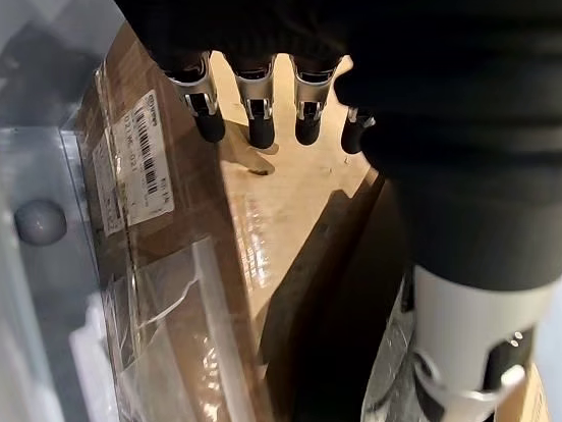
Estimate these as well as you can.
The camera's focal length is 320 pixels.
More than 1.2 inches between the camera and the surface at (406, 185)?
Yes
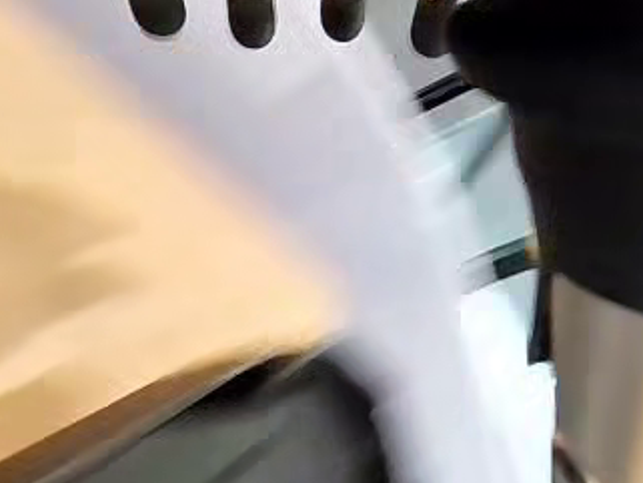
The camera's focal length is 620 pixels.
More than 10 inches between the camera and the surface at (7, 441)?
No
